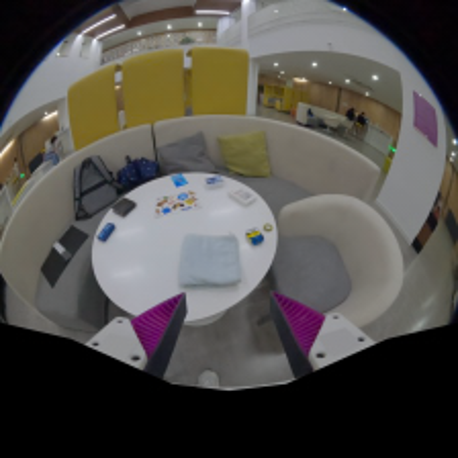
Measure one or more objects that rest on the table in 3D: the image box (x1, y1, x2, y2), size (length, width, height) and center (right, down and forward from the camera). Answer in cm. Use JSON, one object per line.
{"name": "light blue folded cloth", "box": [178, 235, 241, 286], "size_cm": [20.2, 19.9, 1.8], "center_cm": [-6.3, 10.1, 59.9]}
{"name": "blue and yellow box", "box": [245, 229, 264, 245], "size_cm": [5.6, 5.0, 2.5], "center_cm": [9.3, 3.3, 65.8]}

